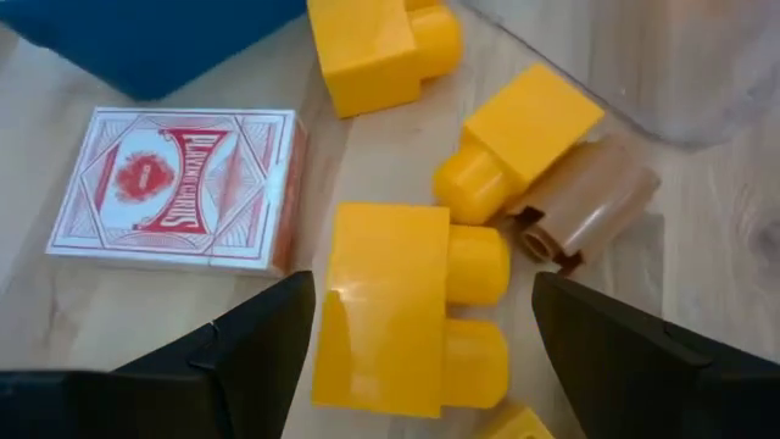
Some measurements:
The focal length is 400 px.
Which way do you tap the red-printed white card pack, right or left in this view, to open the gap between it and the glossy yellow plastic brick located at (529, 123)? left
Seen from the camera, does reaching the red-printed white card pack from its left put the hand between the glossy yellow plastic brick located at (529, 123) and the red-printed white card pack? no
